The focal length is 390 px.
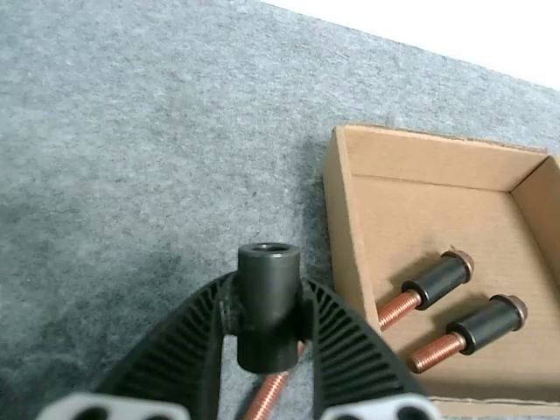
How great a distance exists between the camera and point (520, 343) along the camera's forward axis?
0.21 m

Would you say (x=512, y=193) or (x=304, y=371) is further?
(x=512, y=193)

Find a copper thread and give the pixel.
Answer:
(270, 395)

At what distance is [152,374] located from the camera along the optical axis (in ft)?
0.27

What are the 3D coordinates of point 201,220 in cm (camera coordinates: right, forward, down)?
(-4.8, 21.6, 0.5)

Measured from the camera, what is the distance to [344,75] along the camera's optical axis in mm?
341

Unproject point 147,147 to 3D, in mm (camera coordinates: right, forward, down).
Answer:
(-86, 240, -38)

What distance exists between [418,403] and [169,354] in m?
0.05

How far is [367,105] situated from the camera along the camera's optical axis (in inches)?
12.59

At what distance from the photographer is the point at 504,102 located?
370mm

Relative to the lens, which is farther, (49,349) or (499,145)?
(499,145)

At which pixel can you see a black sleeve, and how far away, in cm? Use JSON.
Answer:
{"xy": [269, 302], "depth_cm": 11.2}

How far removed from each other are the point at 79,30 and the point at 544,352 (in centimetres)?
37.4

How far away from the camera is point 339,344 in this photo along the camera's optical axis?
95 millimetres

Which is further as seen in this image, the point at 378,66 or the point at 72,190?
the point at 378,66

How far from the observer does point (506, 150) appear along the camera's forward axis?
25.1 centimetres

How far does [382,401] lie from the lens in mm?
76

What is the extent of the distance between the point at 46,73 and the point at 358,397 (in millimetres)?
284

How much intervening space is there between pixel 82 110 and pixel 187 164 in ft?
0.25
